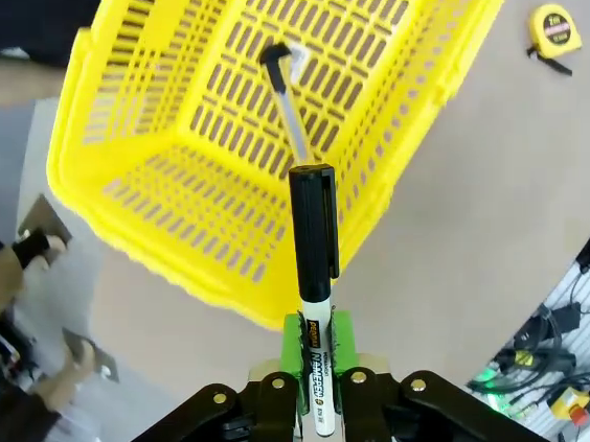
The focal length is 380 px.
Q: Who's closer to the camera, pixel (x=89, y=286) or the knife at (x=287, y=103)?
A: knife at (x=287, y=103)
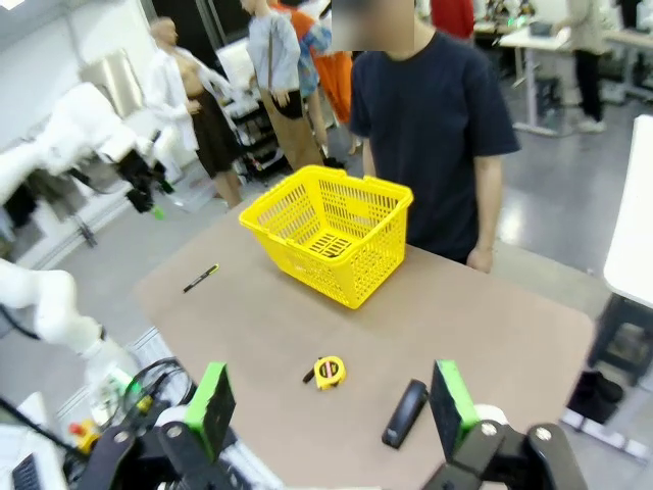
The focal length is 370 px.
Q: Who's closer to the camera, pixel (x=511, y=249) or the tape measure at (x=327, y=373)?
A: tape measure at (x=327, y=373)
